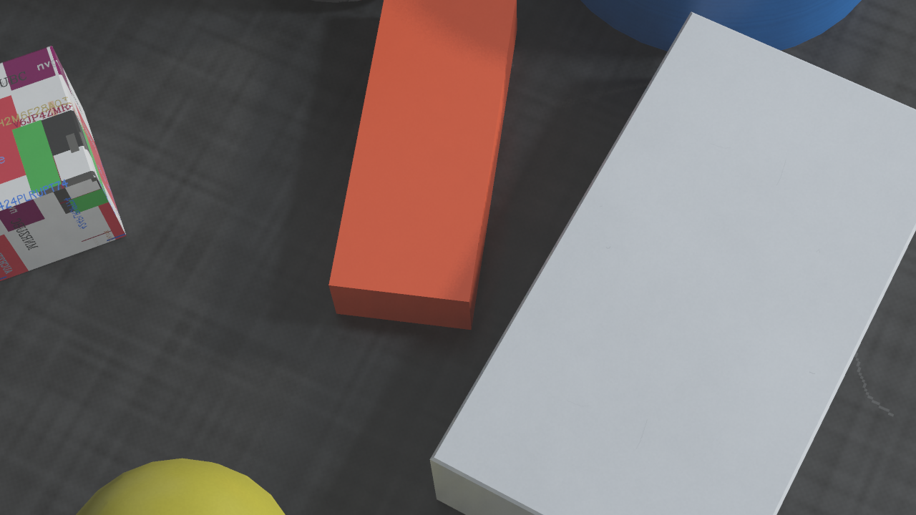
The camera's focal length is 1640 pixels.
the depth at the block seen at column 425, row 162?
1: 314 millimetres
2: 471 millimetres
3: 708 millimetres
2
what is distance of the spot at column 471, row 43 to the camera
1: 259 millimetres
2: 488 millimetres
2
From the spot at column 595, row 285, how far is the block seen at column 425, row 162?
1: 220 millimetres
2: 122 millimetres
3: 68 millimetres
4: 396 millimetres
3
